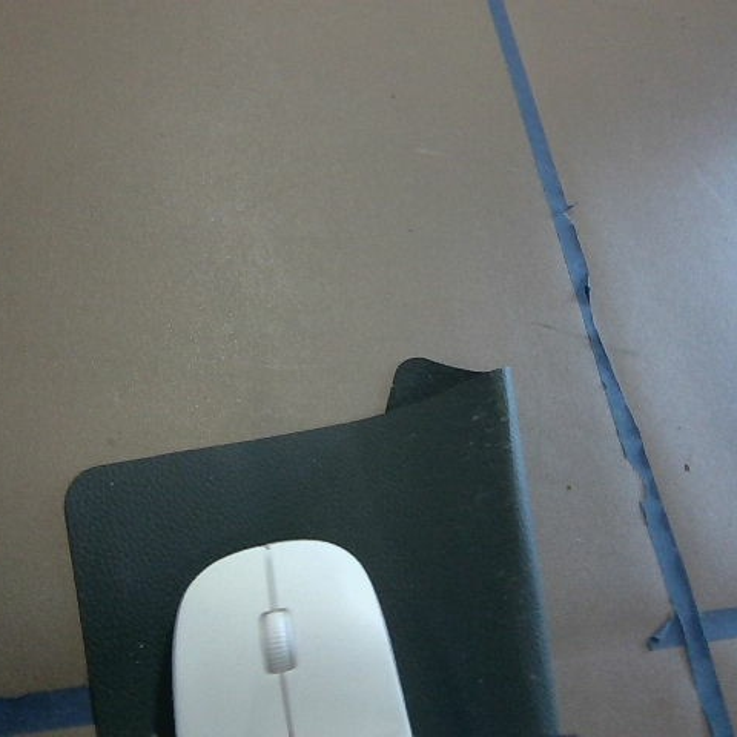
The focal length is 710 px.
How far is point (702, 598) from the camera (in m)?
0.255
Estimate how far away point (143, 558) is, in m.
0.210
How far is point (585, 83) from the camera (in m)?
0.367
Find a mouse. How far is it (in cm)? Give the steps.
Position in the image: (283, 651)
Opposite edges: (174, 638), (389, 638)
Apparent span = 389 - 174 = 215 px
Physical span: about 5.7 cm
Depth = focal length * physical span / apparent span = 710 * 5.7 / 215 = 18.8 cm
